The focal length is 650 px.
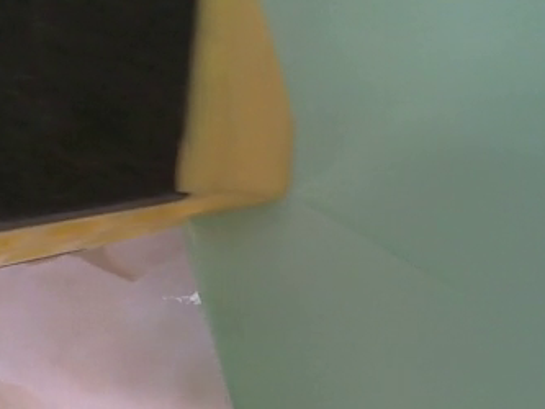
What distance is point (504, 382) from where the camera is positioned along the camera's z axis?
0.431 ft

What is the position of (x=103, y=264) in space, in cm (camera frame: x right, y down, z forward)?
(-4.0, 1.4, 14.9)

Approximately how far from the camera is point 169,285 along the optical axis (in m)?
0.147

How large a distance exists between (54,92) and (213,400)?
9.7cm

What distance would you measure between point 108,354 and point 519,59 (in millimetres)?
111

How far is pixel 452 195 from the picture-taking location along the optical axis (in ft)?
0.442

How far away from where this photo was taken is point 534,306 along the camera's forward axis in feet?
0.441

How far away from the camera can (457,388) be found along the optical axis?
0.129 meters

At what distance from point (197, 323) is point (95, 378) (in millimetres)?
28

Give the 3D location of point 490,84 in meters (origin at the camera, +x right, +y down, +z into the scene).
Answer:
(0.045, -0.025, 0.140)

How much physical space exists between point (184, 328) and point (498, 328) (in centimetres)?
6.8

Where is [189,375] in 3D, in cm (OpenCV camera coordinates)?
(-1.9, 3.9, 14.3)

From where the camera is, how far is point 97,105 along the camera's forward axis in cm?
6.6

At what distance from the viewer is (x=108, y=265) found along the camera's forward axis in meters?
0.149

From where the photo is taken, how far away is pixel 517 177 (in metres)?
0.138

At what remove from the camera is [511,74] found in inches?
5.55

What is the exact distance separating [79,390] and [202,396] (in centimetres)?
3.0
